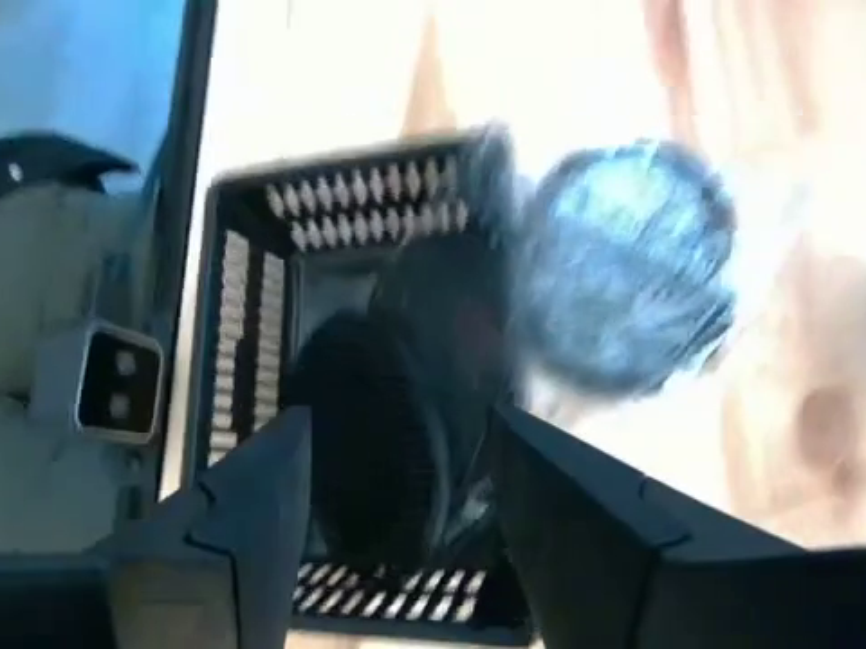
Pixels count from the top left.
Prompt: my fingertips and the round black ribbed brush located at column 379, row 438: how far apart? Give it in centimetres.
Response: 9.3 centimetres

